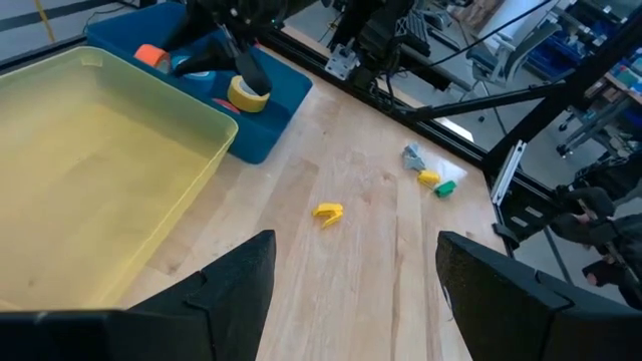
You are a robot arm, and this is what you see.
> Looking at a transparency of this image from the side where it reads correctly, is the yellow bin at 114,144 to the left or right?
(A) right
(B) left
B
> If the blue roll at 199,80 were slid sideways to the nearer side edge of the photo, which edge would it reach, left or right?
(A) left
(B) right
A
